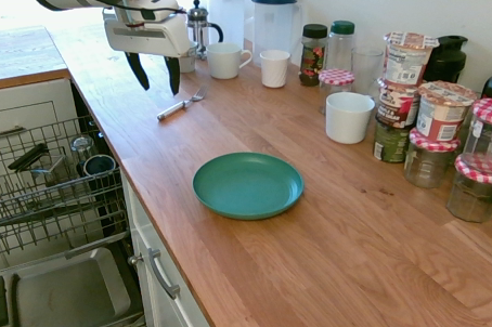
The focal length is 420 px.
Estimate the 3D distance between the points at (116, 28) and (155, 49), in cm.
10.4
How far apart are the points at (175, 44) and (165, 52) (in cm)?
4.0
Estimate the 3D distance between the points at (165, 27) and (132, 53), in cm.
14.7
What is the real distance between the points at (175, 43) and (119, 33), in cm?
15.2
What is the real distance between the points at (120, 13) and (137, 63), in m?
0.14
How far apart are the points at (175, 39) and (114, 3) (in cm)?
13.1
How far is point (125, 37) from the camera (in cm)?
87.5
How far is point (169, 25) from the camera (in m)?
0.79
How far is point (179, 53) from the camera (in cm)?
82.4
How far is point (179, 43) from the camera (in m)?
0.81
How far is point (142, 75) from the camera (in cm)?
93.9
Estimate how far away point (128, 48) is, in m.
0.89
